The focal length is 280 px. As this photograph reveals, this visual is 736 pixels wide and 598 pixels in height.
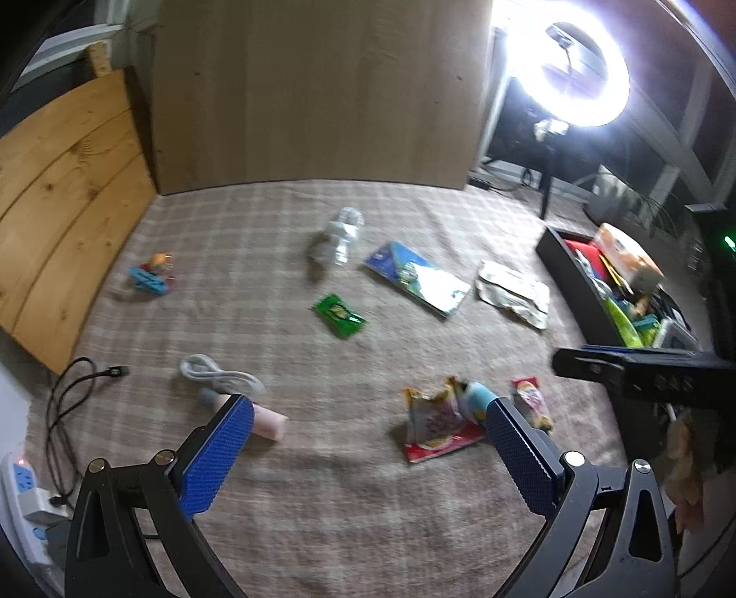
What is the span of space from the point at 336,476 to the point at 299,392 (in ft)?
0.242

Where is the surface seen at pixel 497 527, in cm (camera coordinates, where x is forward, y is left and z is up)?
(16.0, -10.1, -17.1)

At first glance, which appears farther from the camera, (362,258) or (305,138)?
(305,138)

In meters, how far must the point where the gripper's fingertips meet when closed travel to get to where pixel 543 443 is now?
0.082

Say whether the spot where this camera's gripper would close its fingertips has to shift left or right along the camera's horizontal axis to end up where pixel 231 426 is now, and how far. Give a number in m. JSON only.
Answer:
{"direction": "left", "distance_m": 0.049}

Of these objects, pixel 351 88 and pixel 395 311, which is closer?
pixel 395 311

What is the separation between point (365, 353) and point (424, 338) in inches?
2.35

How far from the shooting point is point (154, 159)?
0.326 meters

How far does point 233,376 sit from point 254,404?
28 millimetres

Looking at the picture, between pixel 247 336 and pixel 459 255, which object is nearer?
pixel 247 336

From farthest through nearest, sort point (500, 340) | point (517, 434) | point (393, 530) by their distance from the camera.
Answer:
point (500, 340)
point (393, 530)
point (517, 434)

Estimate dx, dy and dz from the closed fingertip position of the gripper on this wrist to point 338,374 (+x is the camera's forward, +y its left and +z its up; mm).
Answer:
(101, 26, -16)

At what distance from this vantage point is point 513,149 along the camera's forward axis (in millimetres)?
513

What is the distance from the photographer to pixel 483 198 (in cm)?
46.7

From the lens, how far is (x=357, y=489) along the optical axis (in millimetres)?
176

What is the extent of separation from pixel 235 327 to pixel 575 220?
70.6 centimetres

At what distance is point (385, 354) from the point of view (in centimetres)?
24.8

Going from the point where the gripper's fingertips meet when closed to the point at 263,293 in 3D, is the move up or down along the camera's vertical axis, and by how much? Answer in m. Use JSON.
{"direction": "up", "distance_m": 0.055}

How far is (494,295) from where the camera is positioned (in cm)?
30.6

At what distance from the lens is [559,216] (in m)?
0.499

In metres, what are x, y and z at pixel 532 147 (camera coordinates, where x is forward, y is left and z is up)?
(0.449, -0.342, 0.351)

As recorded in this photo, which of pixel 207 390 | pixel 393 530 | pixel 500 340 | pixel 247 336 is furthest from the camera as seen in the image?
pixel 500 340

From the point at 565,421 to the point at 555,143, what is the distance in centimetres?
51.6

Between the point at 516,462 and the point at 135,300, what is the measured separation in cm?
36.7

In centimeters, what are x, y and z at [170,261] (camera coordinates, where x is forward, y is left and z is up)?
(27.9, 24.4, 6.4)

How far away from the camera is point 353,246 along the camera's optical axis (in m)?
0.330

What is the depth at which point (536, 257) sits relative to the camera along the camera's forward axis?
0.378 metres
